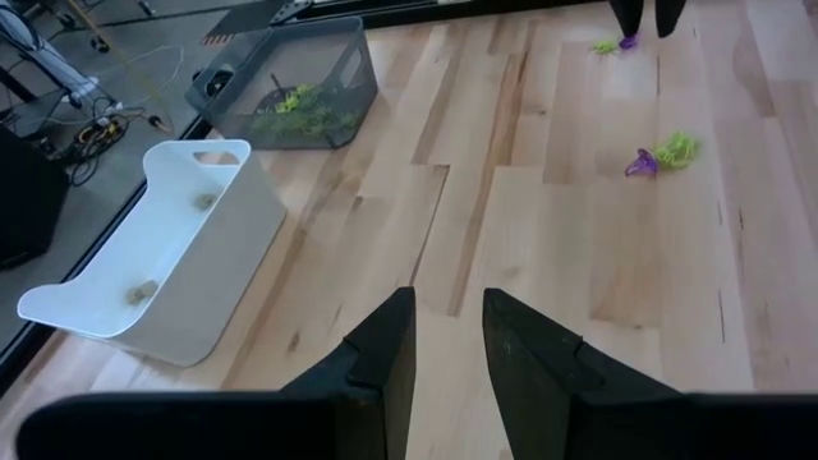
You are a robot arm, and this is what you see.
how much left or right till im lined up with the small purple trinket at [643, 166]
Just about 18.0 centimetres to the right.

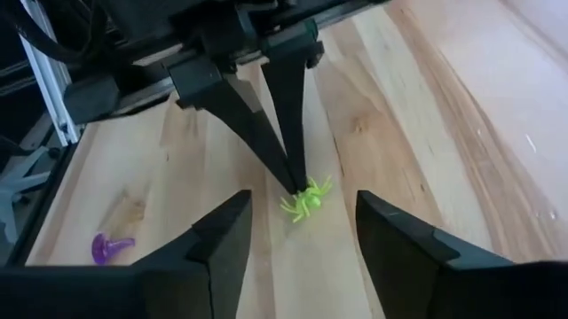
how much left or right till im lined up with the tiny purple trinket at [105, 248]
Just about 12.4 centimetres to the left.

